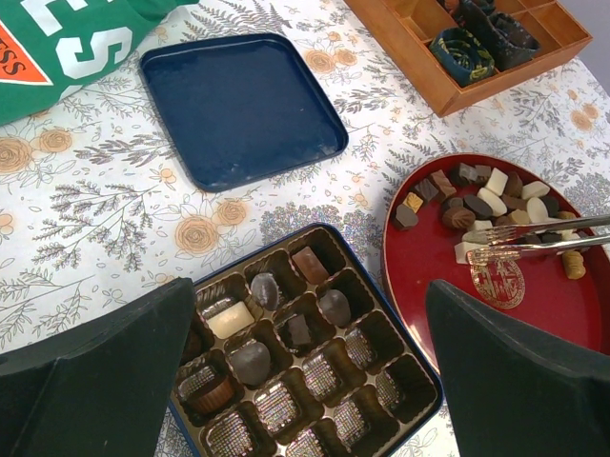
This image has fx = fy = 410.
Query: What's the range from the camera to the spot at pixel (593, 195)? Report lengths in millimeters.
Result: Looks like 560mm.
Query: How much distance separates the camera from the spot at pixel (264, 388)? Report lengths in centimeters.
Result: Around 31.5cm.
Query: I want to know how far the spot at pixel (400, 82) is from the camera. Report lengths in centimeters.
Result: Roughly 55.3cm.
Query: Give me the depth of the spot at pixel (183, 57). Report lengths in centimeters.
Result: Roughly 46.9cm from the viewpoint.
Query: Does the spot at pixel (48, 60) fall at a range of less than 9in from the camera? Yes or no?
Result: No
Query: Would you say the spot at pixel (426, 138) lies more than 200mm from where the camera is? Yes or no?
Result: Yes
